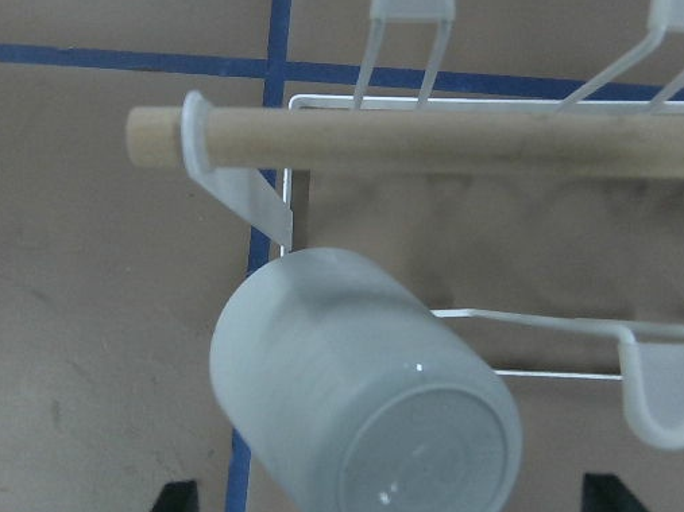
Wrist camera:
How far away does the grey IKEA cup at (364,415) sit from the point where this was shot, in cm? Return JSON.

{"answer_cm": 15.7}

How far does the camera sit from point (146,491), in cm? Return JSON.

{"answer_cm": 30.1}

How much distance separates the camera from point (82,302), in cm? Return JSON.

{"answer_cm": 31.2}

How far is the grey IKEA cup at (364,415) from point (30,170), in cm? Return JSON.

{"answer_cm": 24.6}

